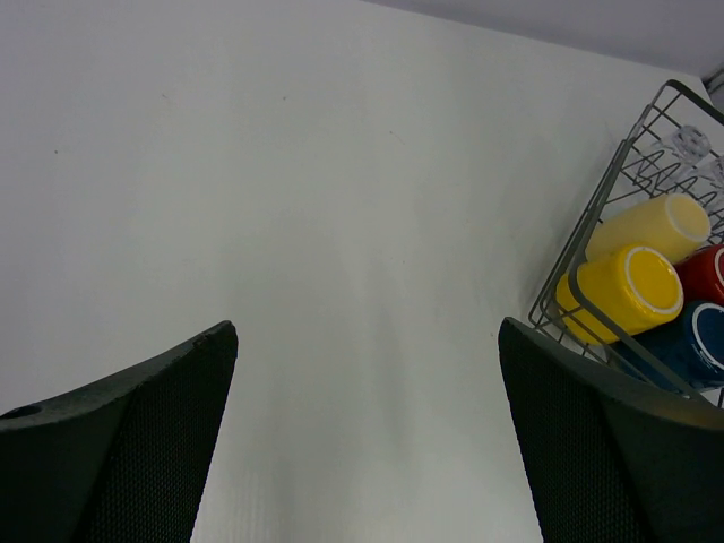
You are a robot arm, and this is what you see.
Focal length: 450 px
- lateral delta fingertips to the bright yellow mug at <631, 283>
Answer in a sentence.
- It's 246 millimetres to the right.
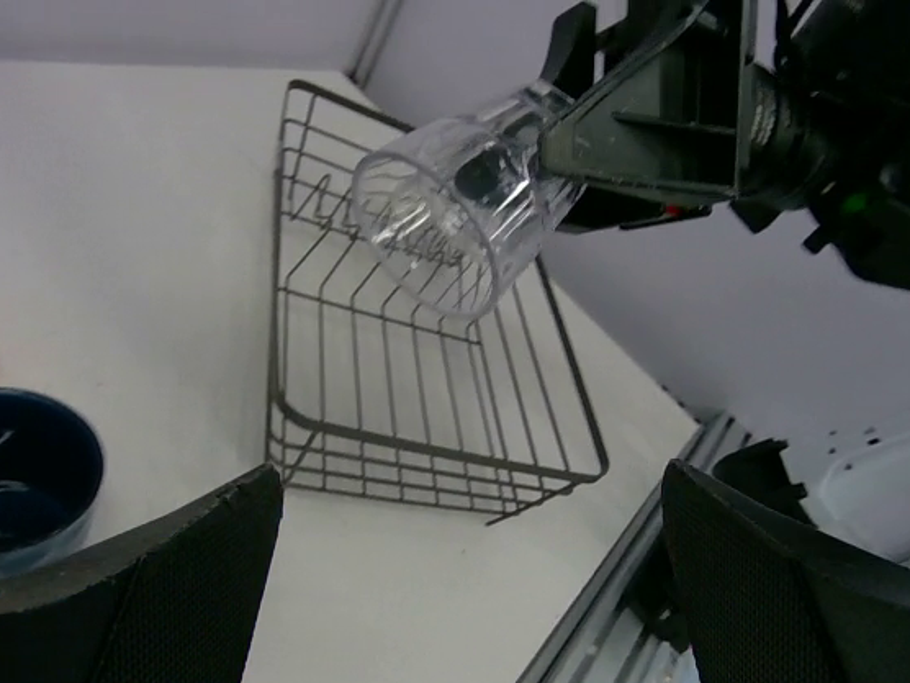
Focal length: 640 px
- lateral delta fingertips to the dark blue mug at <22, 459>
Answer in a sentence.
- It's 238 millimetres to the left.
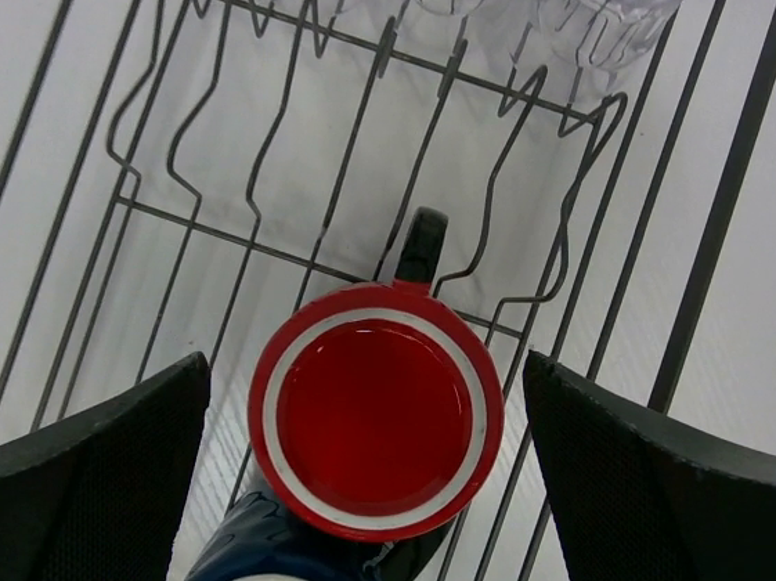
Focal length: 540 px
- lateral delta fingertips to the red mug at <375, 408>
Answer in a sentence.
- It's 3 millimetres to the right.
